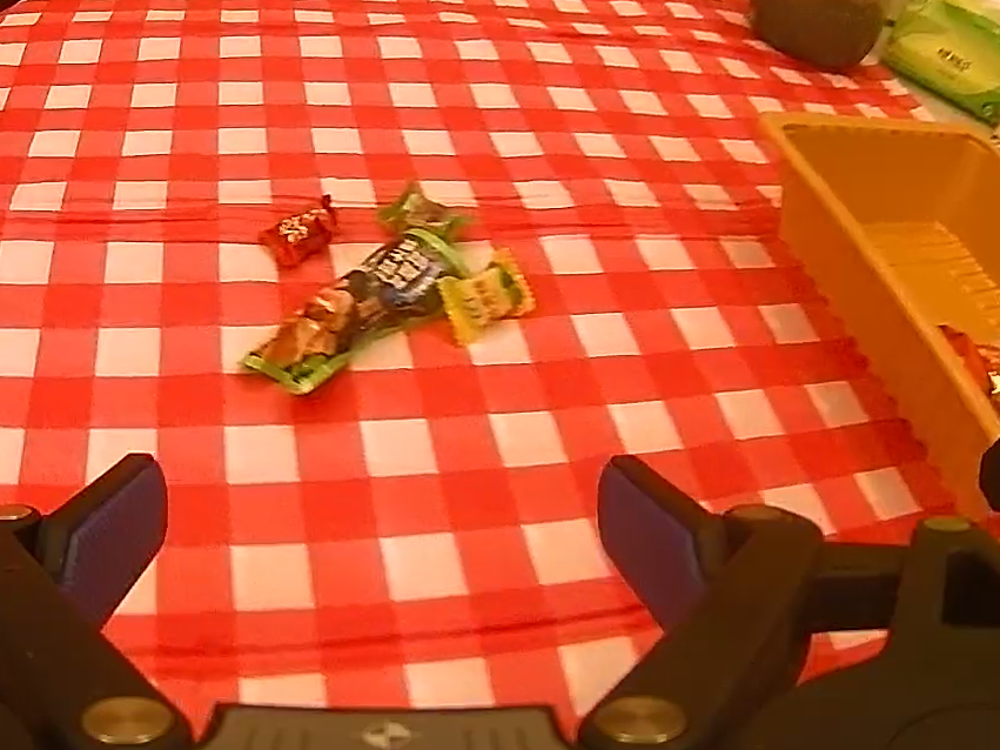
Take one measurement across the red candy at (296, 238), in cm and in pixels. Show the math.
Real size ~ 3.5 cm
Edges: (273, 253), (335, 214)
Size in pixels = sqrt((335 - 273)**2 + (253 - 214)**2) = 73 px
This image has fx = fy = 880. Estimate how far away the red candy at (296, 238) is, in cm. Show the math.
Distance from the camera = focal length * real size / size in pixels = 880 * 3.5 / 73 = 42.2 cm
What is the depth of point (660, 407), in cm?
37.1
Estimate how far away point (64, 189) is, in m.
0.441
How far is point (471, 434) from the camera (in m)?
0.352
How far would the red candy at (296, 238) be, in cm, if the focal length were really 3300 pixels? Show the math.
Distance from the camera = focal length * real size / size in pixels = 3300 * 3.5 / 73 = 158.2 cm
